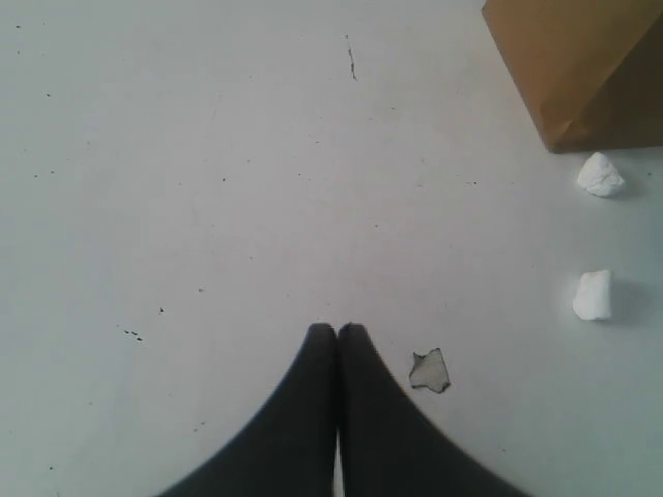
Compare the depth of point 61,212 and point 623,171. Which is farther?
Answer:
Point 623,171
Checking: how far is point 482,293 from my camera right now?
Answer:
27.5 cm
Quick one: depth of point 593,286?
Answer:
27.6 cm
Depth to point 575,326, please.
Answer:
27.5 cm
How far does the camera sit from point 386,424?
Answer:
7.6 cm
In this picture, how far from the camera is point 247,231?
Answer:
26.9 cm
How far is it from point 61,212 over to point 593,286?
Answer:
27.8 cm
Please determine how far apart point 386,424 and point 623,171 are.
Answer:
33.7 cm
